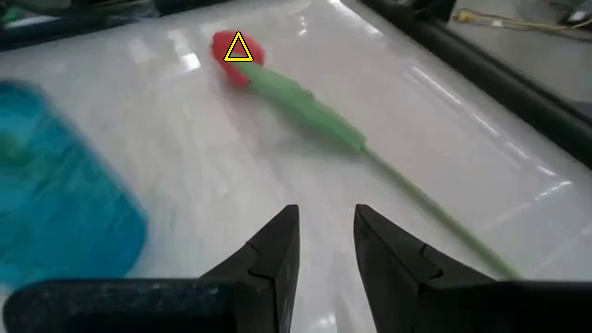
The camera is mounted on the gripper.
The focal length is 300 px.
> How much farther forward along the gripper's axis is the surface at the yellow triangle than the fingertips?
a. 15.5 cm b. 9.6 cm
a.
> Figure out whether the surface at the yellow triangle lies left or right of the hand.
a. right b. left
b.
